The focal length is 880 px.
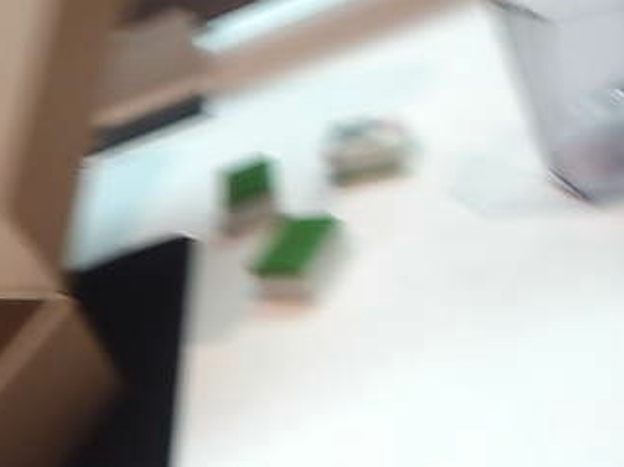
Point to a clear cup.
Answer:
(607,57)

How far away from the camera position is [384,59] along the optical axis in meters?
0.624

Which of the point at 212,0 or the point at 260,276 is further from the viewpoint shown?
the point at 212,0

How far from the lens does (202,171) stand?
1.920 feet

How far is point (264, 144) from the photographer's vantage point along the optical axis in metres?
0.584

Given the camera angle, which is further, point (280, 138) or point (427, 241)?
point (280, 138)

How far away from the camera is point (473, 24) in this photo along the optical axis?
0.616 meters

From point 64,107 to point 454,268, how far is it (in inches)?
7.49

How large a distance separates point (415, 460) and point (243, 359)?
0.110 m

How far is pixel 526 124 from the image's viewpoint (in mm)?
490

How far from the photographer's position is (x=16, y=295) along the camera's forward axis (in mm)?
403

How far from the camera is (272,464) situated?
34.9cm

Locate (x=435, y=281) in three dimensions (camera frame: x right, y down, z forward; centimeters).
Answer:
(5.5, 2.2, 40.7)

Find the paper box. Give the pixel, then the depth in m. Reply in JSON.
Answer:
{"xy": [4, 433], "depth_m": 0.349}

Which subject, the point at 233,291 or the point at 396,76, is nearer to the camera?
the point at 233,291

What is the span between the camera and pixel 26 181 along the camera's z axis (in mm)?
364

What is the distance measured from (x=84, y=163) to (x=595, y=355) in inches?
9.10

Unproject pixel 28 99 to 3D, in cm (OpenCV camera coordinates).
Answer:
(-12.0, -5.7, 36.4)

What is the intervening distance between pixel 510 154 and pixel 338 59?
0.216 m
